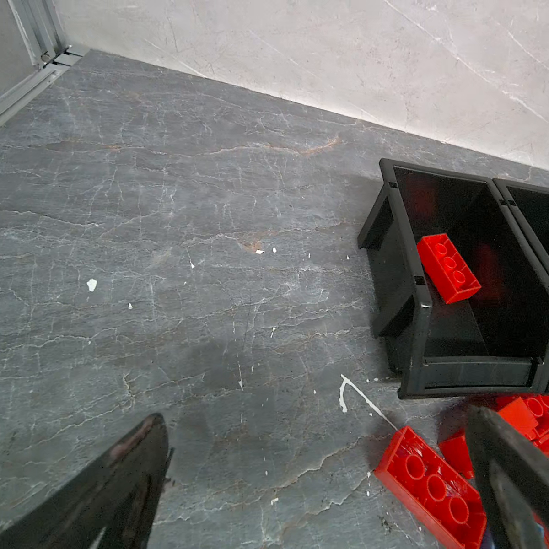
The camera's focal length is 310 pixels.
Prompt: Range to the red lego at column 442, row 500, in inches?
Response: 7.4

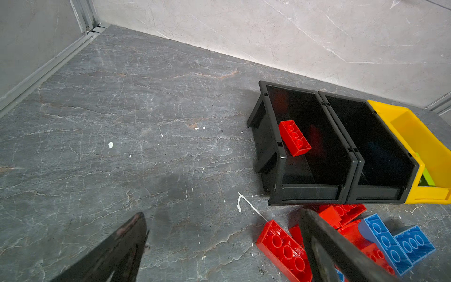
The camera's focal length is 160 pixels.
Prompt: Range to the red lego at column 293, row 138, in inches?
Response: 11.1

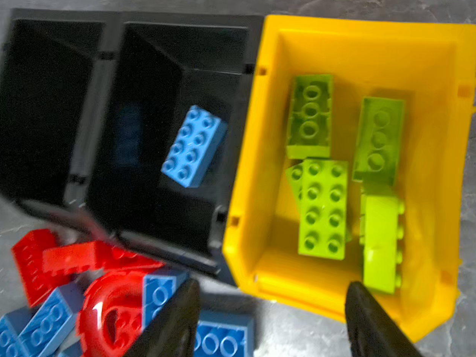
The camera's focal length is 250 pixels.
Prompt: Range to the green brick at column 322, row 224, in inches?
Response: 7.1

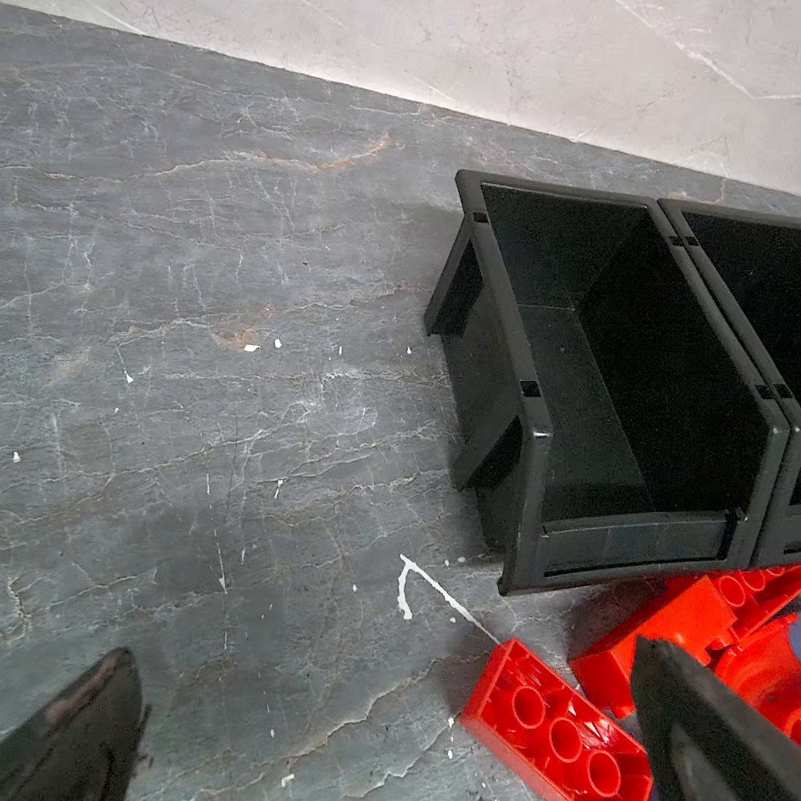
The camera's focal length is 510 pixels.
Prompt: Range to the red lego at column 578, row 760, in inches?
Response: 7.3

